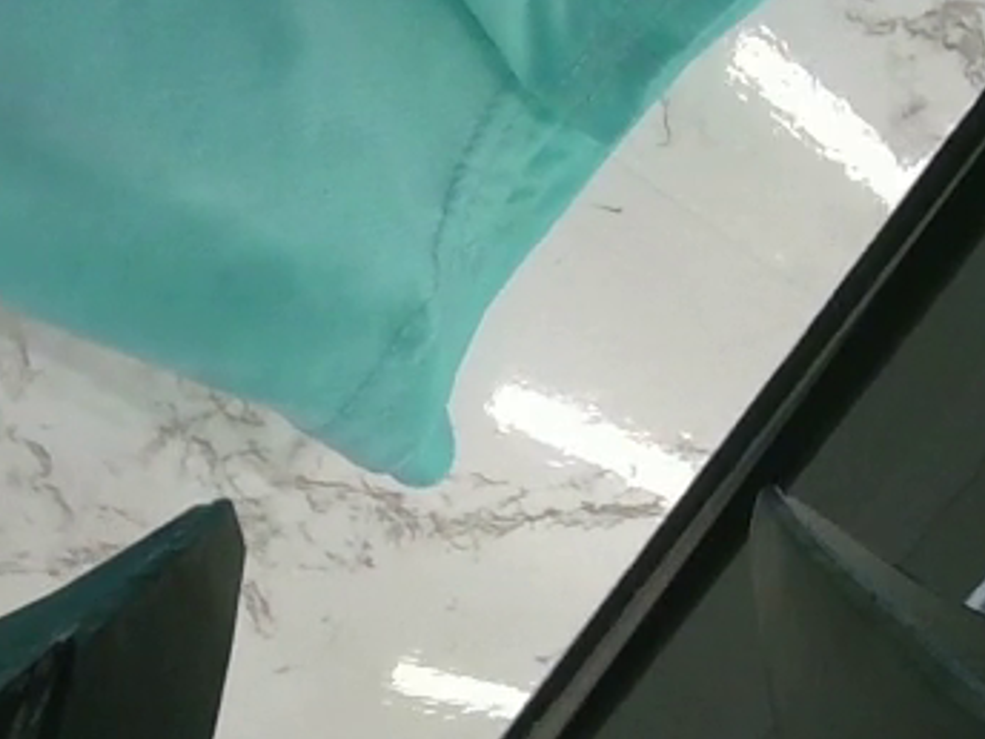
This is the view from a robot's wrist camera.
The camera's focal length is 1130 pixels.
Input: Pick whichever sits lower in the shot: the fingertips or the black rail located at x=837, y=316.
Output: the fingertips
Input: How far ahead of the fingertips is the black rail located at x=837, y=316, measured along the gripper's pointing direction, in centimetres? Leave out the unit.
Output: 12.7
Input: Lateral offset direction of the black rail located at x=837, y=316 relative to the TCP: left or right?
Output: right
